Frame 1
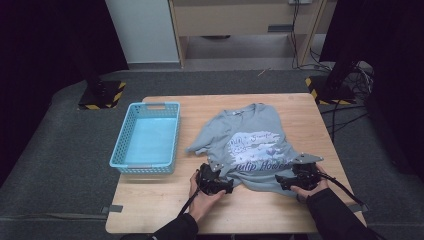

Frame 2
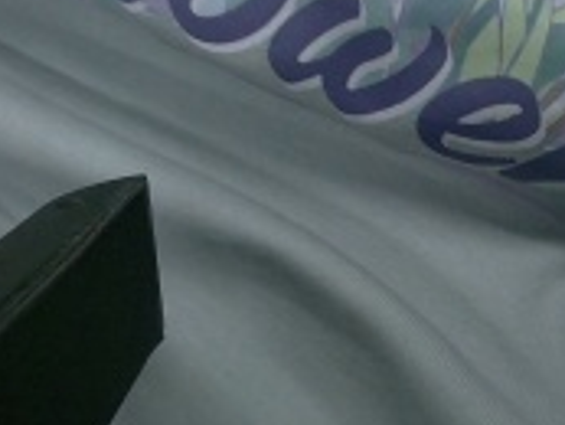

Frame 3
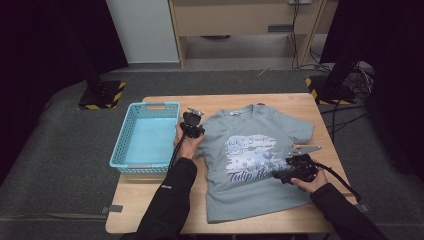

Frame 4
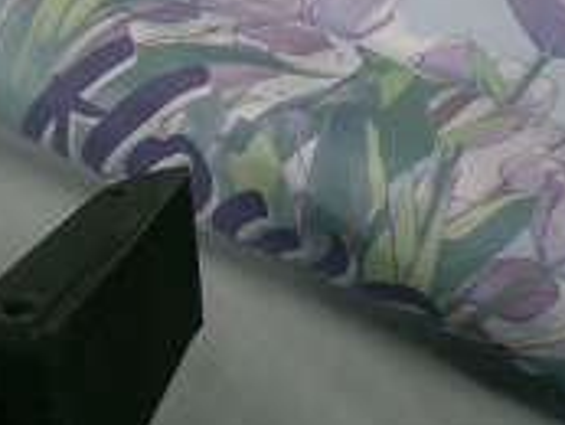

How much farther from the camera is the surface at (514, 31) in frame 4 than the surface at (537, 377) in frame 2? 3.3 cm
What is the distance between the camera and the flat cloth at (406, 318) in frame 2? 11.2 cm
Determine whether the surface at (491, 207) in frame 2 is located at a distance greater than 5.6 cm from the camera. yes
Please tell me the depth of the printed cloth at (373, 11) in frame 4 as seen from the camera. 15.2 cm
